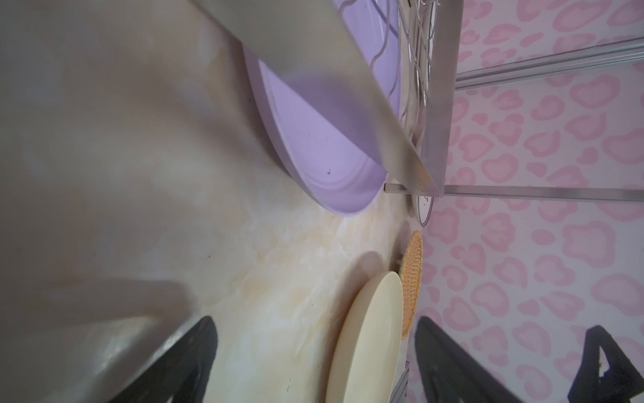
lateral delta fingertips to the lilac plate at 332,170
1.7 centimeters to the right, roughly.

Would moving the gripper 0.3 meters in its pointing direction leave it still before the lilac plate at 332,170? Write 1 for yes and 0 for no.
0

